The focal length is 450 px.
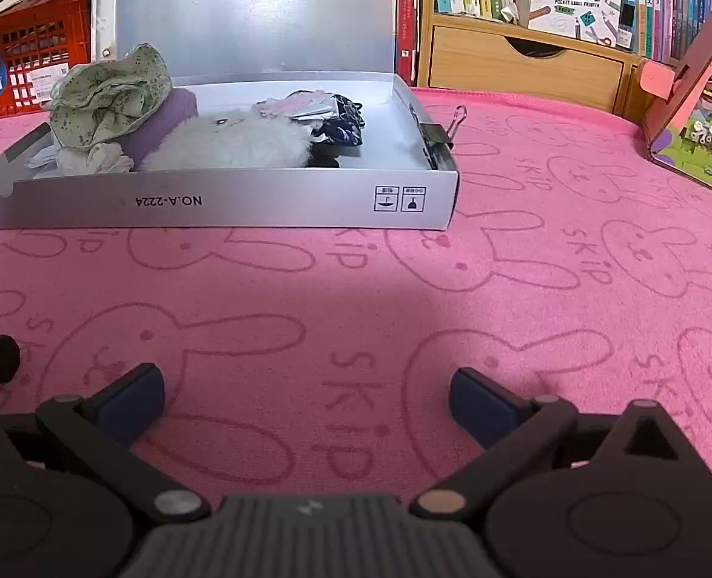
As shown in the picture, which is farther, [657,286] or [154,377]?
[657,286]

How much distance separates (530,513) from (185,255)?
0.657 ft

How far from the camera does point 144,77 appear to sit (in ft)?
0.813

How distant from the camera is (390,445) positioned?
0.145 m

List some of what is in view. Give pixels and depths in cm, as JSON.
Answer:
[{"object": "white fluffy toy", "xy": [231, 142], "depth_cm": 23.3}, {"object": "silver box", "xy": [213, 206], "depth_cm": 22.5}, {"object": "wooden drawer", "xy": [520, 60], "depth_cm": 42.5}, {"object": "black binder clip", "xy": [441, 133], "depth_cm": 26.3}]

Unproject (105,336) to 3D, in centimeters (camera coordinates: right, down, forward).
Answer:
(-10.5, 2.1, 16.9)

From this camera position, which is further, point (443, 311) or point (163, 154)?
point (163, 154)

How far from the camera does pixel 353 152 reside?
12.36 inches

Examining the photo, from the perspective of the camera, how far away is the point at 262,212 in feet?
0.755

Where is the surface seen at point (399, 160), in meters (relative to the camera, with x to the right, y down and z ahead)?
(0.031, -0.088, 0.302)

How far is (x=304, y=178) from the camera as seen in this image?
220 millimetres

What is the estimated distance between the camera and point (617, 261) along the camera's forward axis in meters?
0.237

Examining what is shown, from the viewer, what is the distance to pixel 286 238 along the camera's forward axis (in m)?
0.231

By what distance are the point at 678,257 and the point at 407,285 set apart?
7.83 inches

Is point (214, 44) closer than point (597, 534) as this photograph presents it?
No

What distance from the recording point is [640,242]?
25.6 cm

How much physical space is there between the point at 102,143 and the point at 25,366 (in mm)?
154

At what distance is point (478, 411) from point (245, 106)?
34.6 centimetres
